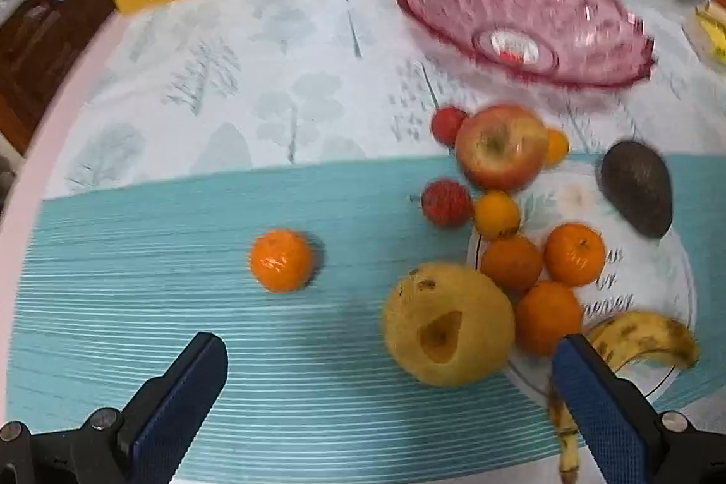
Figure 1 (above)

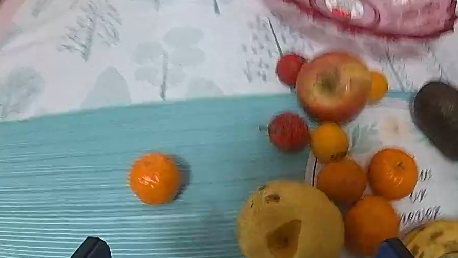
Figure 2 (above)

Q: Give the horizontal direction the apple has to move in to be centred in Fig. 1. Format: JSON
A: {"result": "left"}
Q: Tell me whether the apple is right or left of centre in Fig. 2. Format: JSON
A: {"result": "right"}
